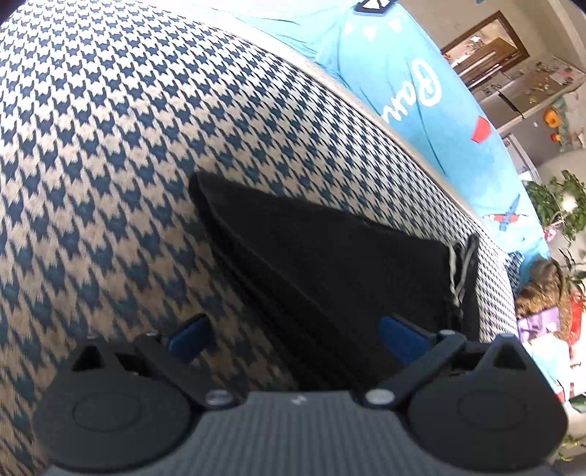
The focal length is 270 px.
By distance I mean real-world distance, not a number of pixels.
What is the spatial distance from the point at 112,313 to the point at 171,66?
22.5 cm

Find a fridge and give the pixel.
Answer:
(534, 91)

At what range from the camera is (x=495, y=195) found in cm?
54.2

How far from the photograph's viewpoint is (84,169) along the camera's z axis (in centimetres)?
13.2

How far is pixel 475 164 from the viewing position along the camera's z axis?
0.477 m

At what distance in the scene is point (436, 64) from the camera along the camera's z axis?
13.09 inches

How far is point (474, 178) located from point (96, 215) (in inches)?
25.66

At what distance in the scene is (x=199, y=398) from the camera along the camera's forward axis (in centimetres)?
5.9

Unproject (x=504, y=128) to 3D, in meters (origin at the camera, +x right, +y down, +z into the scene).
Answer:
(1.735, -1.046, 1.635)

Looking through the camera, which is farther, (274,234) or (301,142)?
(301,142)

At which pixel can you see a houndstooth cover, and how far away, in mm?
(109, 164), 145 mm

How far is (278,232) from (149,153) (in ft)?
0.369

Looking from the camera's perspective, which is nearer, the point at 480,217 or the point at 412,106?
the point at 412,106

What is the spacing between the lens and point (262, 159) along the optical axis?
225mm

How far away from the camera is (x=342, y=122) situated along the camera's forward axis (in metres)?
0.325

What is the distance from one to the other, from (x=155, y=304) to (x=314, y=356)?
106mm

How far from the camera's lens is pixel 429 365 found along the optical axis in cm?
6.6

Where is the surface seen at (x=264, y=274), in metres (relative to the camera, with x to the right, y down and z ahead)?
(-0.022, 0.014, 0.170)

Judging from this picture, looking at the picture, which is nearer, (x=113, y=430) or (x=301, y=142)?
(x=113, y=430)
